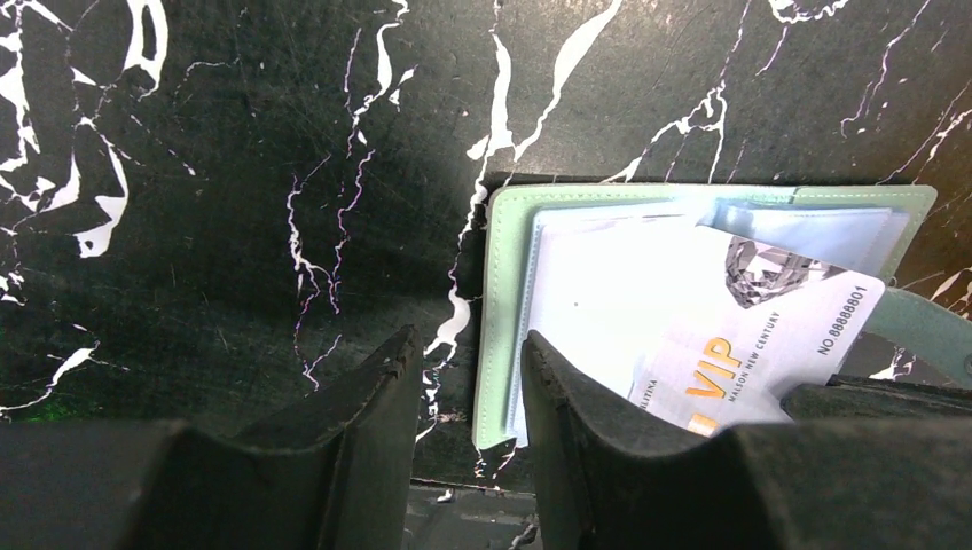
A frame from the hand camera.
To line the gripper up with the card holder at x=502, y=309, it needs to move 1.1 centimetres to the right.
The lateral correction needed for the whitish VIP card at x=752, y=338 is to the right.
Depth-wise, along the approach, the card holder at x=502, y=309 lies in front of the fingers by 1.7 centimetres.
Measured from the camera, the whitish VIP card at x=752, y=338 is 16.1 centimetres away.
